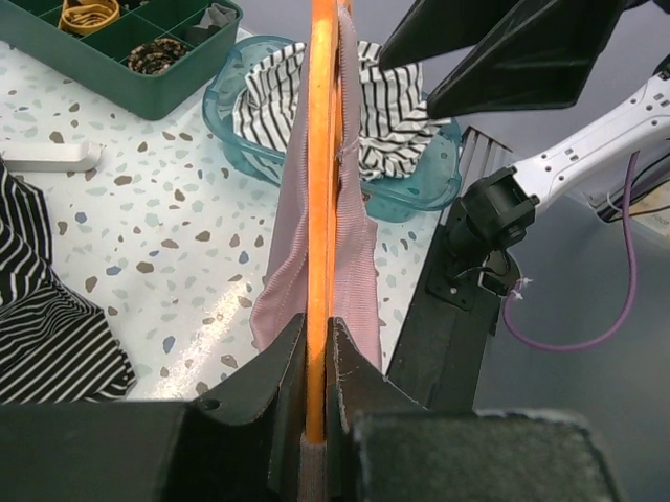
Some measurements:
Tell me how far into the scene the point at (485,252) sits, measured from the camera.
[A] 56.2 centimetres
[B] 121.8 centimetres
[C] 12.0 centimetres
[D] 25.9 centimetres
[A]
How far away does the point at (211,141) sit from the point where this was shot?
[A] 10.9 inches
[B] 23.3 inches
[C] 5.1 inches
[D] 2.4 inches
[B]
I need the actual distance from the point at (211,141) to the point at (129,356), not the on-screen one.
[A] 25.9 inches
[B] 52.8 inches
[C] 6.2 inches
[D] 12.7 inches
[D]
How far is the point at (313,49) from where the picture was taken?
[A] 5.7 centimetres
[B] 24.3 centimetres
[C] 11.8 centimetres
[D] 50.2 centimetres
[C]
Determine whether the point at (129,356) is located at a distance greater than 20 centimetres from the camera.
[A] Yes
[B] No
[A]
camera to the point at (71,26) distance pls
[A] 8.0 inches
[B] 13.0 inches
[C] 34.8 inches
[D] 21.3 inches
[D]
